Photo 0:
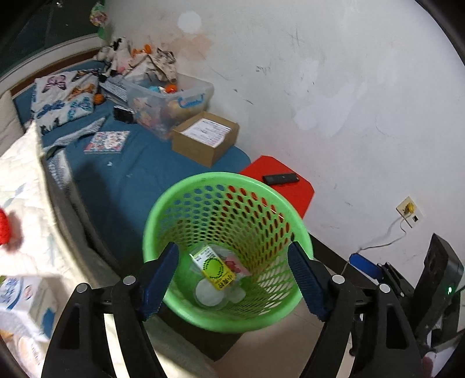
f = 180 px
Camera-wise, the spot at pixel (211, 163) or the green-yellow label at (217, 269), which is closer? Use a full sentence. For the spot at pixel (211, 163) versus the green-yellow label at (217, 269), closer to the camera is the green-yellow label at (217, 269).
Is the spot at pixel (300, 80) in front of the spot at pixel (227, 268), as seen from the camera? no
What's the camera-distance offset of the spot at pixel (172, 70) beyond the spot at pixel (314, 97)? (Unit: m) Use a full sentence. The spot at pixel (172, 70) sits deeper in the scene than the spot at pixel (314, 97), by 0.222 metres.
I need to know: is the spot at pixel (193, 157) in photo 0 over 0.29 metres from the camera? yes
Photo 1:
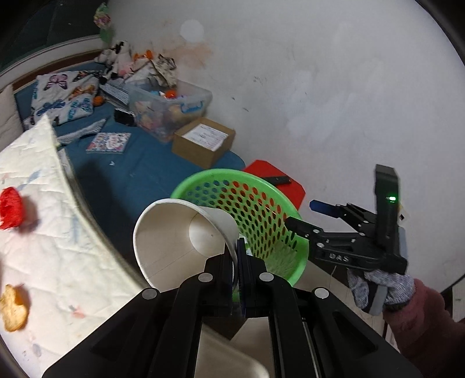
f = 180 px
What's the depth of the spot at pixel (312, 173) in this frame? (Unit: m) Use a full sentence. The spot at pixel (312, 173) has a depth from the camera of 0.784 metres.
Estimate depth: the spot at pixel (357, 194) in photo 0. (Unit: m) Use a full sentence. The scene depth at the spot at pixel (357, 194) in photo 0 is 0.656 metres.
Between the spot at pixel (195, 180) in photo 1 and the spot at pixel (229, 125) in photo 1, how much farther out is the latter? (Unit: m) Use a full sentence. The difference in camera distance, the spot at pixel (229, 125) in photo 1 minus the spot at pixel (195, 180) in photo 1, is 0.556 metres.
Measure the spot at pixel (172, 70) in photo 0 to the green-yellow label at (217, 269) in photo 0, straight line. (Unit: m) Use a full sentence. The 3D distance between the spot at pixel (172, 70) in photo 0 and the green-yellow label at (217, 269) in photo 0 comes to 1.010 metres.
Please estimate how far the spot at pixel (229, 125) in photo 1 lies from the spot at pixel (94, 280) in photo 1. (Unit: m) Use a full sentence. The spot at pixel (94, 280) in photo 1 lies at a distance from the spot at pixel (229, 125) in photo 1 of about 0.899 metres.
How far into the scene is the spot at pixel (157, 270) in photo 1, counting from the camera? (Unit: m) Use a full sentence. The distance from the camera to the spot at pixel (157, 270) in photo 1 is 0.131 metres.
